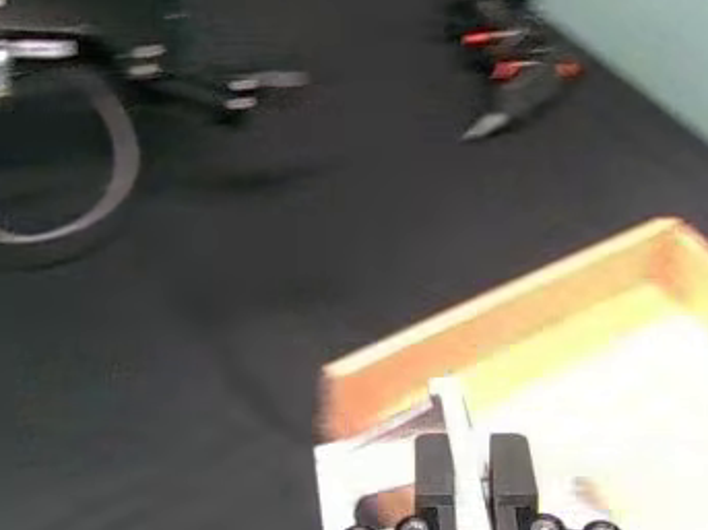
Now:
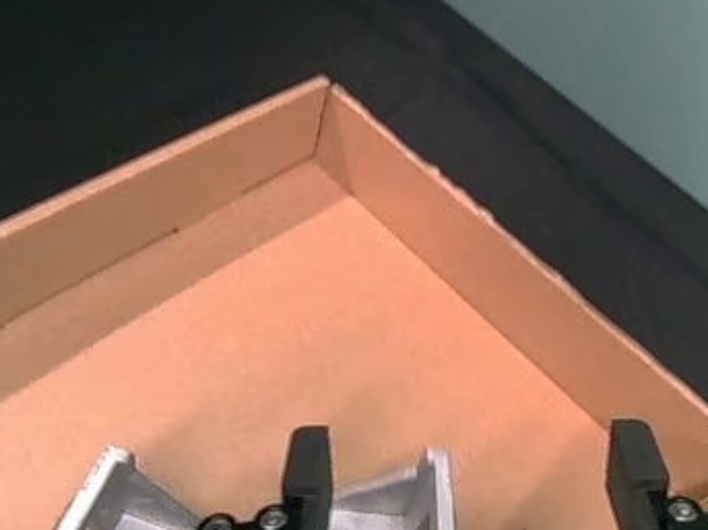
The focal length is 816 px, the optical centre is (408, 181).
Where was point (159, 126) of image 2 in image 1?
[540, 248]
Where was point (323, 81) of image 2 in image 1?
[672, 220]
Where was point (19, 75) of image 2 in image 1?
[442, 206]
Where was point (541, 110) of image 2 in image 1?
out of view
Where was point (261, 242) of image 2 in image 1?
[623, 337]
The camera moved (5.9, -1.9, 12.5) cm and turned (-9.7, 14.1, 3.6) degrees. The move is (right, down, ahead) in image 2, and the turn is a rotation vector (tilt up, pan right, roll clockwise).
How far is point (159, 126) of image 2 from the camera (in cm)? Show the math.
In image 1: (540, 248)
Lens distortion: small
Corrected for the turn = (540, 248) rotated by (9.7, -14.1, -3.6) degrees = (337, 107)
Shift in x = 337 - 159 = 178 px
Pixels from centre = 337 - 408 = -71 px
Depth = (focal length × move right - pixels from centre × move ahead) / shift = (816 × 5.9 - (-71) × 12.5) / 178 = (4814.4 - (-887.5)) / 178 = 5701.9 / 178 = 32.0 cm
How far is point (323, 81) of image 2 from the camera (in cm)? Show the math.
In image 1: (672, 220)
Lens distortion: small
Corrected for the turn = (672, 220) rotated by (9.7, -14.1, -3.6) degrees = (461, 72)
Shift in x = 461 - 323 = 138 px
Pixels from centre = 461 - 408 = 53 px
Depth = (focal length × move right - pixels from centre × move ahead) / shift = (816 × 5.9 - 53 × 12.5) / 138 = (4814.4 - 662.5) / 138 = 4151.9 / 138 = 30.1 cm
